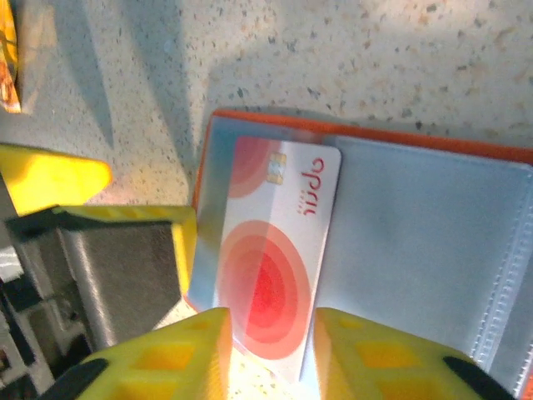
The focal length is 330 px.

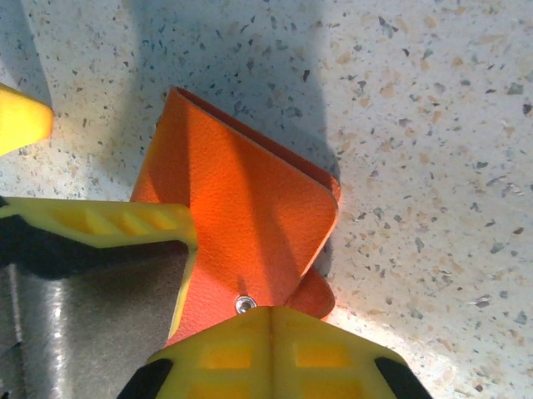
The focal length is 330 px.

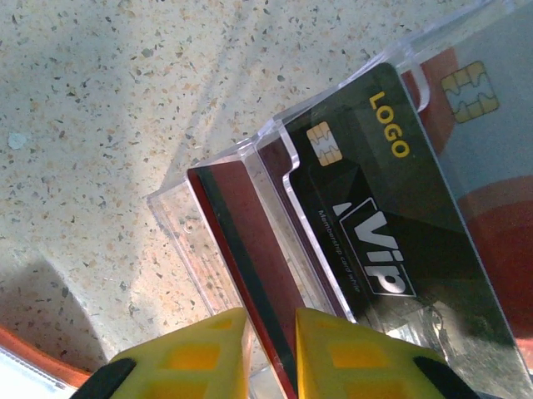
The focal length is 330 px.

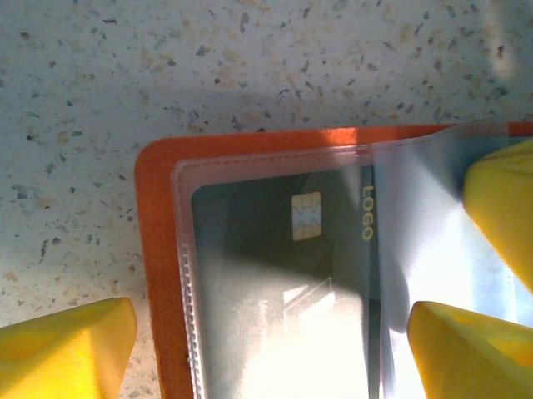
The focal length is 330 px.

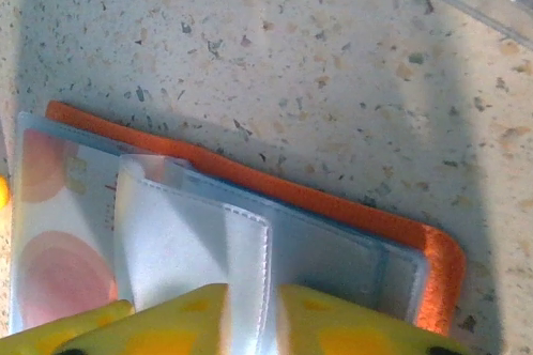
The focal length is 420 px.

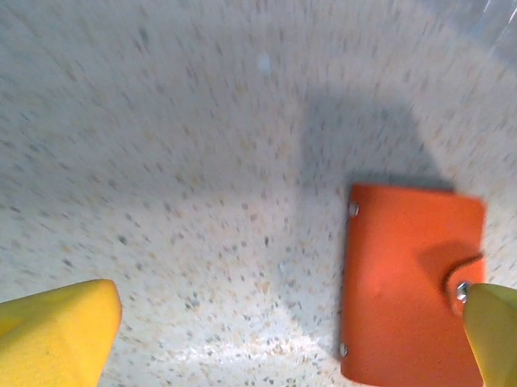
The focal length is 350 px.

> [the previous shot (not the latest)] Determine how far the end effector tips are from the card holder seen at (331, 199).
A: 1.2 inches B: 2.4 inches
A
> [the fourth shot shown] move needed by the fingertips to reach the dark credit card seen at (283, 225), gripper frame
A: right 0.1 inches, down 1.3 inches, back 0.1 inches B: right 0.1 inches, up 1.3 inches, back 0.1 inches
B
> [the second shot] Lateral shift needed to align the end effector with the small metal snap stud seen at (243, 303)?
Left 0.4 inches.
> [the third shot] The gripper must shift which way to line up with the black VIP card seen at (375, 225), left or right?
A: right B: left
A
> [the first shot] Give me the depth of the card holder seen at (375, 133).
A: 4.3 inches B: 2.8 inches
A
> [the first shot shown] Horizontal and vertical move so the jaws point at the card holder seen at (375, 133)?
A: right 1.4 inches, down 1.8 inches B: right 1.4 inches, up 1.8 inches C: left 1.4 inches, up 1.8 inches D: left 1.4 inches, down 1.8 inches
B
